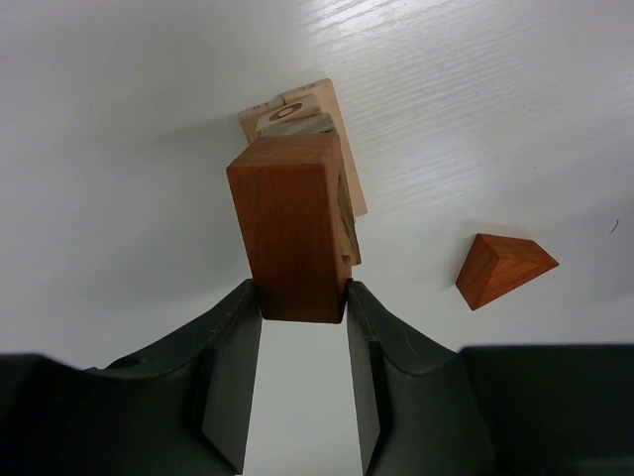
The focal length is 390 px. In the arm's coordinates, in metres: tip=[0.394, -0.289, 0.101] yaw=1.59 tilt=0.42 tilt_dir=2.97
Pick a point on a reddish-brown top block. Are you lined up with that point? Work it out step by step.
Reddish-brown top block: pixel (500, 263)
Going straight down, the gripper lands at: (303, 286)
Gap right in the image ≈ 0.118 m
Gap up in the image ≈ -0.032 m (measured in the arm's xy plane; from this camera angle, the point appears above the landing spot)
Image right, in the arm's axes = (cos(yaw), sin(yaw)) = (cos(1.59), sin(1.59)) = (-0.019, 1.000)
Image up, in the arm's axes = (-sin(yaw), cos(yaw)) = (-1.000, -0.019)
Move = gap right × image right + gap up × image up = 0.118 × (-0.019, 1.000) + (-0.032) × (-1.000, -0.019) = (0.030, 0.119) m
Target = tip + move = (0.394, -0.289) + (0.030, 0.119) = (0.424, -0.170) m
Length of the move = √(0.030² + 0.119²) = 0.123 m
Lined up (within 0.02 m)? 0.123 ≥ 0.02, so no
